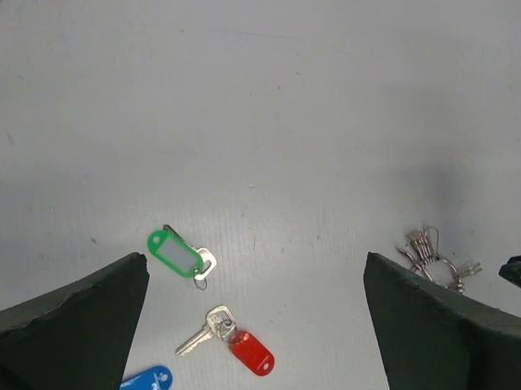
### Tell me how wide the red-tagged key at (248,349) is. Answer in cm. No need to be exact. Write numbers in words.
Two centimetres

### Depth to the blue key at (151,383), please. Answer in cm. No need to be exact. Write numbers in words.
Twenty-seven centimetres

### Report the depth value at the red-tagged key at (248,349). Answer in cm. No need to be exact. Write numbers in words.
Thirty centimetres

